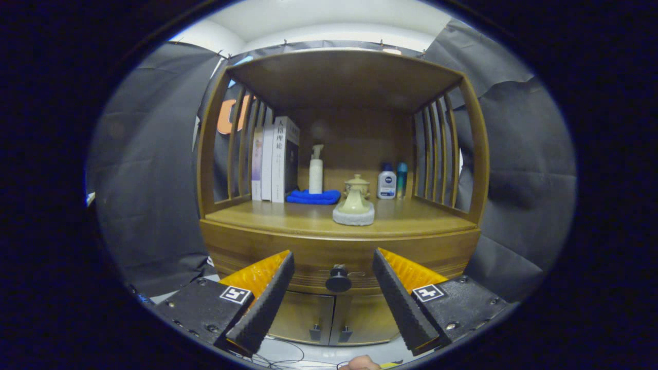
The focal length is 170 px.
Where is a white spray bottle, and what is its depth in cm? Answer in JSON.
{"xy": [316, 162], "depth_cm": 52.4}
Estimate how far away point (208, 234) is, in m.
0.23
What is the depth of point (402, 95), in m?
0.39
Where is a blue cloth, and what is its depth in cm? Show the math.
Position in the image: (300, 197)
Edges: (288, 196), (340, 197)
Apparent span = sqrt((340 - 288)^2 + (197 - 196)^2) = 52 px
Physical span ≈ 14.2 cm
Depth = focal length * physical span / apparent span = 170 * 14.2 / 52 = 46.4 cm
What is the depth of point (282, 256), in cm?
13.1
